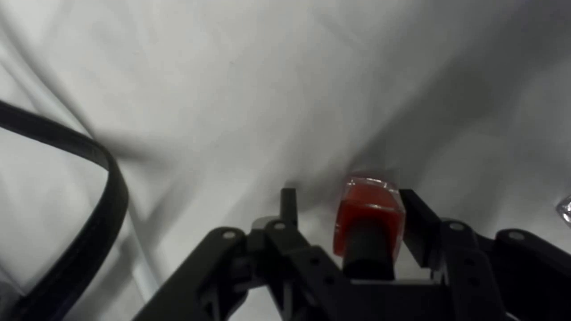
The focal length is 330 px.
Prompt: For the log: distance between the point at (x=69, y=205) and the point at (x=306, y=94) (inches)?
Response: It comes to 6.0 inches.

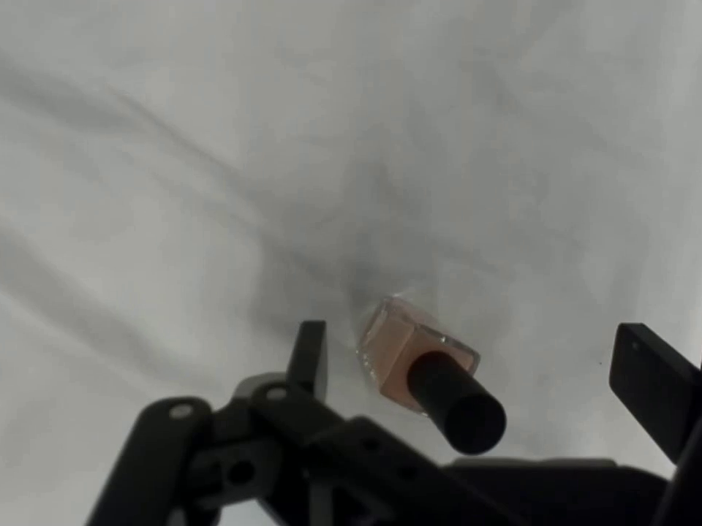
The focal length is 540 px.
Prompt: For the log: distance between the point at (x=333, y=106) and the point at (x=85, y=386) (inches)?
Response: It comes to 5.4 inches.

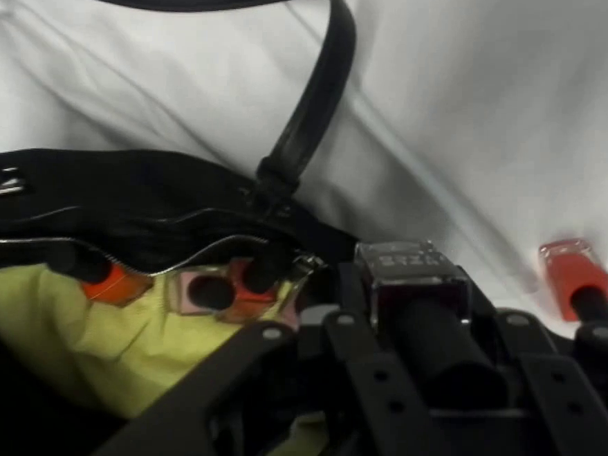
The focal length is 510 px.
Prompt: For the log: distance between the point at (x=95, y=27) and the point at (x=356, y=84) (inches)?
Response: It comes to 6.1 inches.

